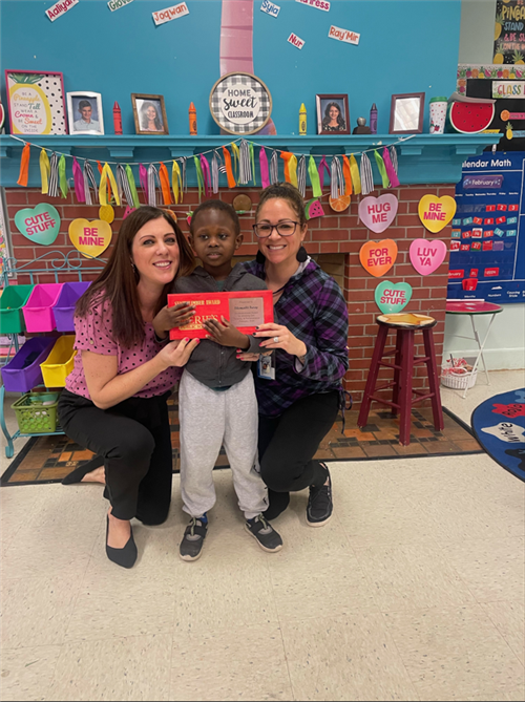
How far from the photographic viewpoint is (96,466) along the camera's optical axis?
2.24 metres

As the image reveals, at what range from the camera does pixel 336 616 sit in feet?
4.87

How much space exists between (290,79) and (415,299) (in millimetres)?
1523

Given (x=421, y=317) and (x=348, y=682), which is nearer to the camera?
(x=348, y=682)

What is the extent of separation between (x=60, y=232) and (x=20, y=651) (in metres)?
2.09

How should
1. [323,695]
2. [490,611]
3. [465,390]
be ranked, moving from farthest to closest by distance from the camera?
[465,390], [490,611], [323,695]

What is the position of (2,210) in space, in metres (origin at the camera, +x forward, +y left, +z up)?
(2.85, 1.59, 0.86)

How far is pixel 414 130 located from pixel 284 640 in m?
2.63

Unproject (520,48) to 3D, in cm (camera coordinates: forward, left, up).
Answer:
(331, -183, 215)

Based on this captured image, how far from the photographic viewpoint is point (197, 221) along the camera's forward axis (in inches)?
60.8

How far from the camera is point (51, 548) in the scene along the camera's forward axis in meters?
1.82

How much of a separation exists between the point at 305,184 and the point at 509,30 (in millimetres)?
2041

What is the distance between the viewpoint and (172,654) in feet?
4.45

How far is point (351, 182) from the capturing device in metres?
2.67

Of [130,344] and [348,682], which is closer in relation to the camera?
[348,682]

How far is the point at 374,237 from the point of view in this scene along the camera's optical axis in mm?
2908

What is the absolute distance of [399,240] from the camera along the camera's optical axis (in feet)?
9.61

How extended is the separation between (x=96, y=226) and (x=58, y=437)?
4.16 ft

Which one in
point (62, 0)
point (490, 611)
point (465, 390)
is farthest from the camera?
point (465, 390)

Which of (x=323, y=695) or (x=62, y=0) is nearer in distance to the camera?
(x=323, y=695)

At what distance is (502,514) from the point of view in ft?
6.51

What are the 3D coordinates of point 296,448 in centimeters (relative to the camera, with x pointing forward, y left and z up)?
(174, -13, -37)

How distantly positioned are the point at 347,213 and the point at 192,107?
3.50ft
